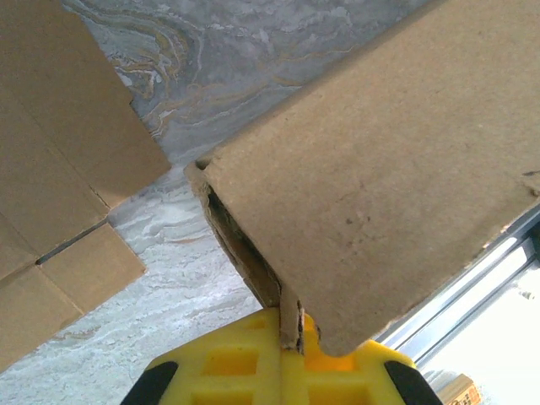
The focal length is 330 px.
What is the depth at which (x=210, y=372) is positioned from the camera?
2.59 inches

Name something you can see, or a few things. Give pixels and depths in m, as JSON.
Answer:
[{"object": "paper box", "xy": [380, 169], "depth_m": 0.070}]

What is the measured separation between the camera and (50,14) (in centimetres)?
18.6

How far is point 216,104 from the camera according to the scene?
0.223 m

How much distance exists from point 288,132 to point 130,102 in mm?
170

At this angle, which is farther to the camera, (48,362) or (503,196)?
(48,362)

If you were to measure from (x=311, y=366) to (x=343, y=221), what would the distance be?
0.100 ft

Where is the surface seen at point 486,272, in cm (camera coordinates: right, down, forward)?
(21.3, 7.0, 32.9)

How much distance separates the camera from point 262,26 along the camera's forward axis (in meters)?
0.223

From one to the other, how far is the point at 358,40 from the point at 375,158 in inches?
8.33

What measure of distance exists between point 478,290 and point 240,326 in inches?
13.24

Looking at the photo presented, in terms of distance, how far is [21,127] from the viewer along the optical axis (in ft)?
0.631

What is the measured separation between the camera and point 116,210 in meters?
0.218

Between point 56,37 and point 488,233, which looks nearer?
point 488,233

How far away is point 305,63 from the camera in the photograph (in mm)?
236

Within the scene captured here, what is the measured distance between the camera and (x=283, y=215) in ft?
0.227

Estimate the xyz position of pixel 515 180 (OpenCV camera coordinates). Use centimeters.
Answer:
(5.0, -0.5, 6.7)

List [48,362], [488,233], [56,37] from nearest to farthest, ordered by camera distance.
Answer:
[488,233]
[56,37]
[48,362]
